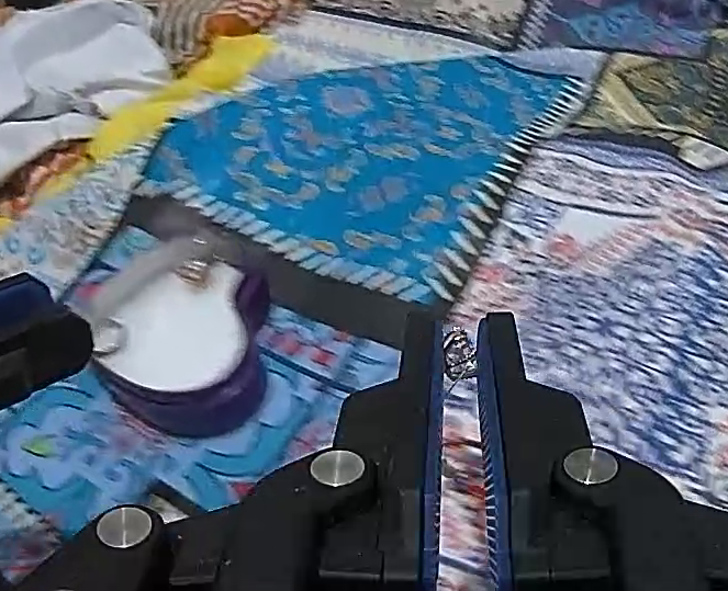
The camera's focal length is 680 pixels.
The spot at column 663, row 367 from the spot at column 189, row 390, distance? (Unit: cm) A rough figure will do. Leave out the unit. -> 19
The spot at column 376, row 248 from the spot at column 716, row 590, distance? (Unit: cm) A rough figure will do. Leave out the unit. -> 31
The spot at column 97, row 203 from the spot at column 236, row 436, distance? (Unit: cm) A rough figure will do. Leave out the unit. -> 21
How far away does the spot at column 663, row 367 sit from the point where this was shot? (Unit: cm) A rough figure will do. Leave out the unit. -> 24
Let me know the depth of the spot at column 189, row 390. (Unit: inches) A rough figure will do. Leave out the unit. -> 11
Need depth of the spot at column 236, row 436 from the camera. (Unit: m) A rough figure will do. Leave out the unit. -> 0.30
